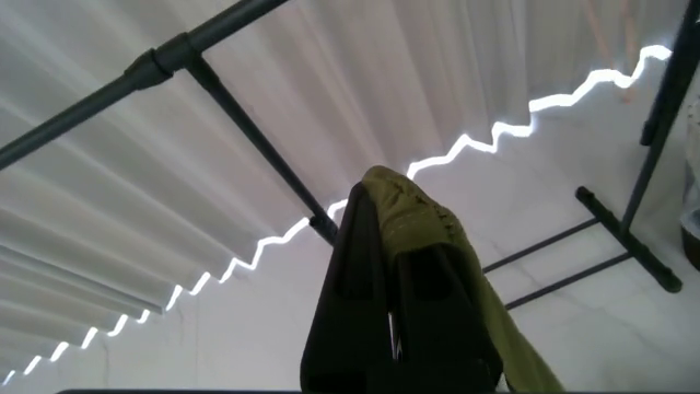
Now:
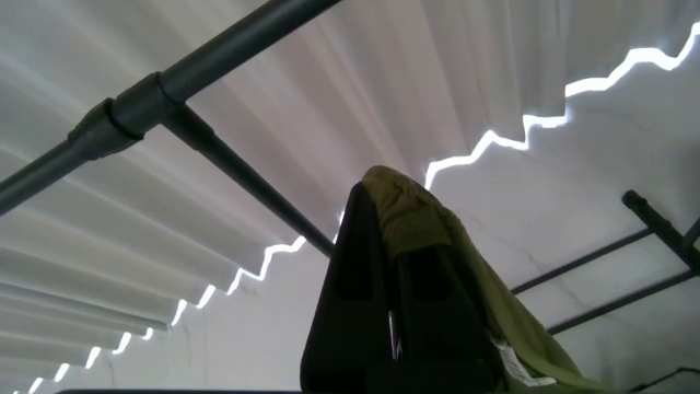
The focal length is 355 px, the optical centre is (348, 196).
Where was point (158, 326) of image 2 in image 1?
[153, 309]
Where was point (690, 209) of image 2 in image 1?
[626, 201]
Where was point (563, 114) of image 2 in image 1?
[529, 124]
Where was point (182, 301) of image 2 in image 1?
[177, 286]
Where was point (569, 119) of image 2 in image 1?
[534, 129]
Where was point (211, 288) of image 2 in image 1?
[206, 275]
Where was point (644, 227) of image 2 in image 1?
[592, 217]
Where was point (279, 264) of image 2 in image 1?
[270, 255]
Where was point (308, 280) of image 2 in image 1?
[296, 267]
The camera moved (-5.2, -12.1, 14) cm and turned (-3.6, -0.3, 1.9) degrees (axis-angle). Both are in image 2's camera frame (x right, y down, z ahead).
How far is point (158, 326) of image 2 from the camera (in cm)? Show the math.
Same point in image 1: (153, 309)
Lens distortion: small
Corrected for the turn = (153, 309) rotated by (3.6, 0.3, -1.9) degrees = (162, 291)
Shift in y = 291 - 326 = -35 px
Pixels from centre = 291 - 196 = 95 px
Depth = (focal length * move down - pixels from centre * move ahead) / shift = (355 * (-12.1) - 95 * 14) / (-35) = (-4295.5 - 1330) / (-35) = -5625.5 / (-35) = 160.7 cm
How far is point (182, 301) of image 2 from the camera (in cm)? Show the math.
Same point in image 1: (177, 286)
Lens distortion: small
Corrected for the turn = (177, 286) rotated by (3.6, 0.3, -1.9) degrees = (184, 268)
Shift in y = 268 - 301 = -33 px
Pixels from centre = 268 - 196 = 72 px
Depth = (focal length * move down - pixels from centre * move ahead) / shift = (355 * (-12.1) - 72 * 14) / (-33) = (-4295.5 - 1008) / (-33) = -5303.5 / (-33) = 160.7 cm
